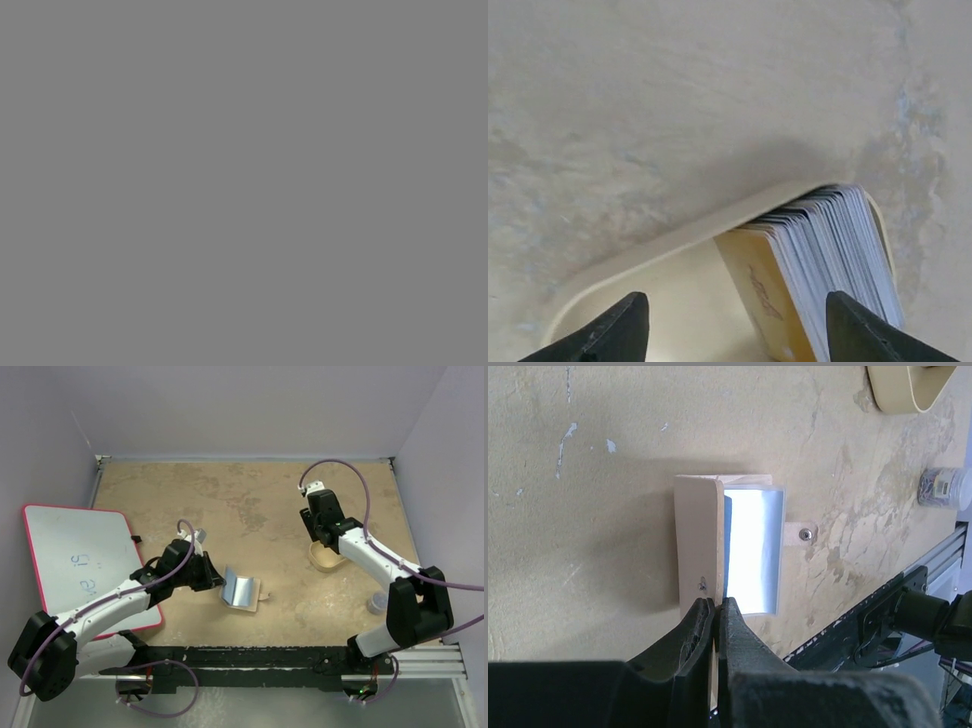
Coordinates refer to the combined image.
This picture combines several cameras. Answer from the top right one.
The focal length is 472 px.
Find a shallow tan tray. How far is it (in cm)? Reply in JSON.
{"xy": [684, 343], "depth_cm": 26.5}
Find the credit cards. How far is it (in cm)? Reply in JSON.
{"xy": [815, 275], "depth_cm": 22.5}
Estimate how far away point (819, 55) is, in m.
0.276
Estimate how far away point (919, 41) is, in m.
0.308
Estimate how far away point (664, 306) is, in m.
0.256
